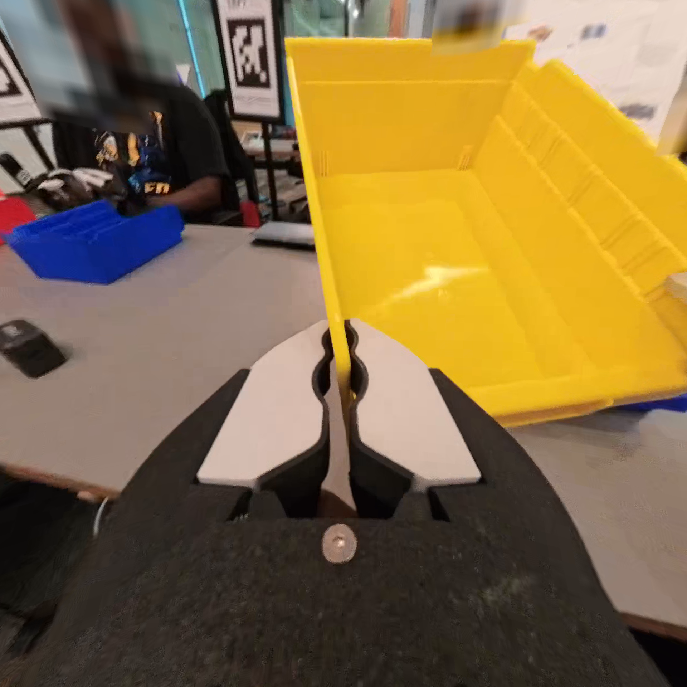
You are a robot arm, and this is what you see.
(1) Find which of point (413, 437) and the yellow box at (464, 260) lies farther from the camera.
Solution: The yellow box at (464, 260).
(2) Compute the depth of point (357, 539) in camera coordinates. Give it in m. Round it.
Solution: 0.05 metres.
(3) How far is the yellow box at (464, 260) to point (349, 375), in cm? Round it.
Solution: 21 centimetres.
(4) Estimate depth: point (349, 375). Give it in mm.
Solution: 113 millimetres.
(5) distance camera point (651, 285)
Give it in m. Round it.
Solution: 0.18 metres.
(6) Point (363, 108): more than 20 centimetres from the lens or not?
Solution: Yes.
